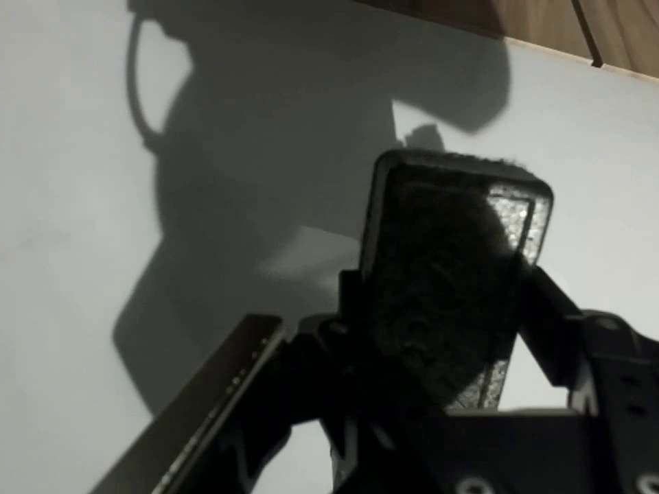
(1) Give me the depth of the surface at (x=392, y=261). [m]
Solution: 0.155 meters
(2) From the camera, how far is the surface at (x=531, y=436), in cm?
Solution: 8.8 centimeters
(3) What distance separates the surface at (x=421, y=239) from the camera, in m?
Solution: 0.153 meters
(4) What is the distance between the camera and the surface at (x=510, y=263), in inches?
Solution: 6.1 inches
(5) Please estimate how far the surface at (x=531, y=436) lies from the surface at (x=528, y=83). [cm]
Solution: 41.7 centimeters
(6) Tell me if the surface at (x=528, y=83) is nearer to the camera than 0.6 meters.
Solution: yes
